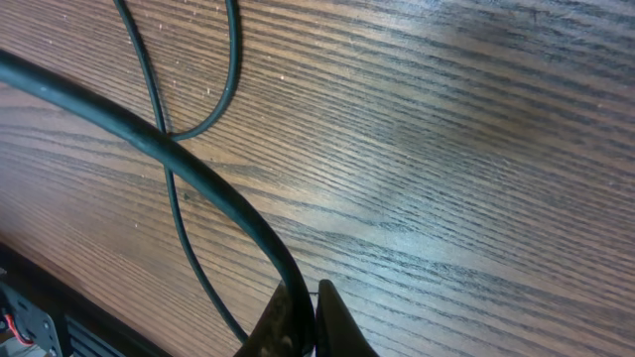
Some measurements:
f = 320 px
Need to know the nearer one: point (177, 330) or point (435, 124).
Point (435, 124) is in front.
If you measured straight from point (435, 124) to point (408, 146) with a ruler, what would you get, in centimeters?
Roughly 1.3 cm.
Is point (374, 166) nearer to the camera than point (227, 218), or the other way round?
point (374, 166)
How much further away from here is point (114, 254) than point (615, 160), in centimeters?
About 15.2 cm further away.
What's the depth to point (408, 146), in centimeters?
It's roughly 12.7 cm from the lens.
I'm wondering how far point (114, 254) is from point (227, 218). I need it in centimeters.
Close to 13.4 cm.
